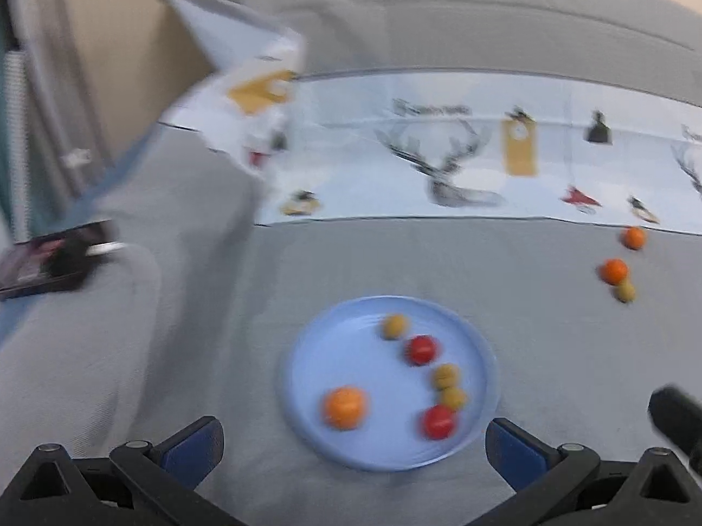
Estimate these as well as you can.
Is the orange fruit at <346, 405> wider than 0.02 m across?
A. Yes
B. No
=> A.
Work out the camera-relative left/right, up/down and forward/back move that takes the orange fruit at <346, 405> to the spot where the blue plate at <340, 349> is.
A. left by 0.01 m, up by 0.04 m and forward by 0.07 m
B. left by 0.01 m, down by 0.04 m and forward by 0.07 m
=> A.
